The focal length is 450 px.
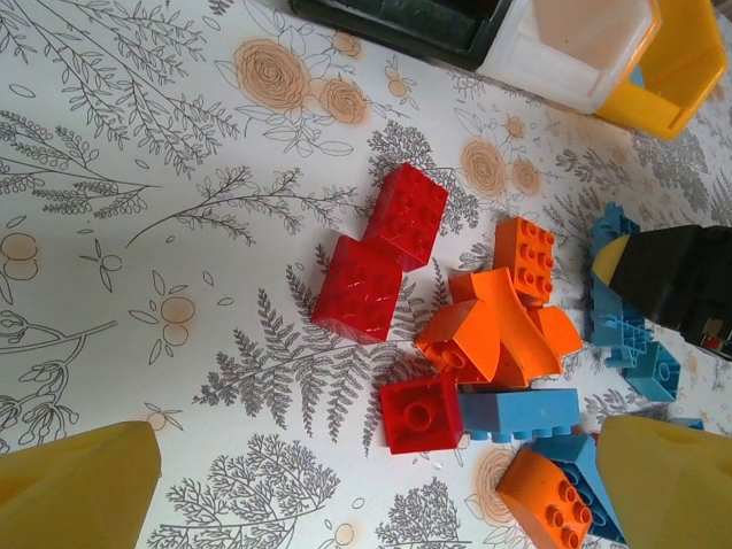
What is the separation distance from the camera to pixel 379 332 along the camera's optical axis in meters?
0.206

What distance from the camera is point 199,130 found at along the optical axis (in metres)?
0.203

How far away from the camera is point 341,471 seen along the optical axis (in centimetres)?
20.3

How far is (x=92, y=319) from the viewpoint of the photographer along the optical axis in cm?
16.6

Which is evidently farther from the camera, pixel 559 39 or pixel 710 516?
pixel 559 39

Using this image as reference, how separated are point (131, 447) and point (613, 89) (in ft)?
1.214

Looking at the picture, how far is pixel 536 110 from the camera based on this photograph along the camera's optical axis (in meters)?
0.345

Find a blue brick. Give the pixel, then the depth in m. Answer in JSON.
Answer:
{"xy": [521, 412], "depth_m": 0.224}

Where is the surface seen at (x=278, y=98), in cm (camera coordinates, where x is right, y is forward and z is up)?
(-4.5, 22.9, 9.0)

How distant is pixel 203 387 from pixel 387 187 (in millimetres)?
135

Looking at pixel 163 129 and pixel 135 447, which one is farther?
pixel 163 129

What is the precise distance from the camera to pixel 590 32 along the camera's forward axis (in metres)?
0.316

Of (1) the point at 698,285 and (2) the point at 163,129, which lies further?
(1) the point at 698,285

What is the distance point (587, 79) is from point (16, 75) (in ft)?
1.073

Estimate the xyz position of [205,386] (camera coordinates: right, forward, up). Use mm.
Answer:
(-65, 181, -45)

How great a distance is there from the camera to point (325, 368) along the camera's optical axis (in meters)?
0.210

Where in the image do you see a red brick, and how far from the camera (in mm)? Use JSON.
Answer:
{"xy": [420, 415], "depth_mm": 213}

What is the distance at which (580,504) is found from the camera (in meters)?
0.246

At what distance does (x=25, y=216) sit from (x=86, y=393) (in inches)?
2.68
